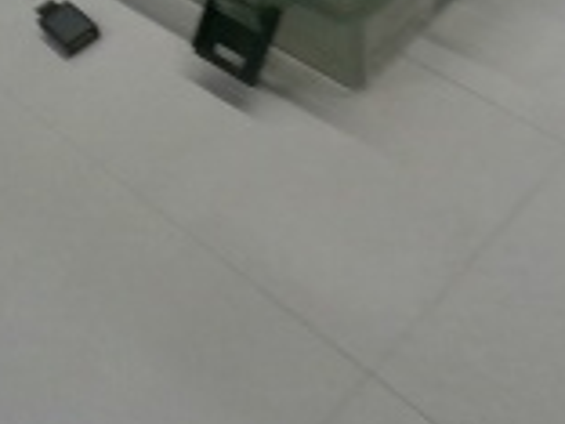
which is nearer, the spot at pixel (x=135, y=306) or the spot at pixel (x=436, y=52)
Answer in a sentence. Of the spot at pixel (x=436, y=52) and the spot at pixel (x=135, y=306), the one nearer the lens is the spot at pixel (x=135, y=306).
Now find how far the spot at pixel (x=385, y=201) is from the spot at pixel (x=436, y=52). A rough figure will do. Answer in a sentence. The distance from the spot at pixel (x=436, y=52) to the spot at pixel (x=385, y=201) is 60 millimeters.
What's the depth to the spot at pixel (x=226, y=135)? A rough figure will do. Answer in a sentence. The spot at pixel (x=226, y=135) has a depth from the camera of 254 millimeters.
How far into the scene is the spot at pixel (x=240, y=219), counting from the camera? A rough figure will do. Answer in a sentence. The spot at pixel (x=240, y=219) has a depth from the camera of 235 millimeters.
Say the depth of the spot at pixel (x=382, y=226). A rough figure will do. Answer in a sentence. As far as I can tell, the spot at pixel (x=382, y=226) is 228 millimeters from the camera.
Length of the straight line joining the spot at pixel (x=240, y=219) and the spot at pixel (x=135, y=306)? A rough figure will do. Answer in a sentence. The direct distance between the spot at pixel (x=240, y=219) and the spot at pixel (x=135, y=306) works out to 40 millimeters.
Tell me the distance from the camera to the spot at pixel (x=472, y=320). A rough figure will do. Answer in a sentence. From where the picture was taken, the spot at pixel (x=472, y=320) is about 208 millimeters away.
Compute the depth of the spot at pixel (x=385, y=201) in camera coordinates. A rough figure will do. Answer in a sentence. The distance between the lens and the spot at pixel (x=385, y=201) is 232 millimeters.
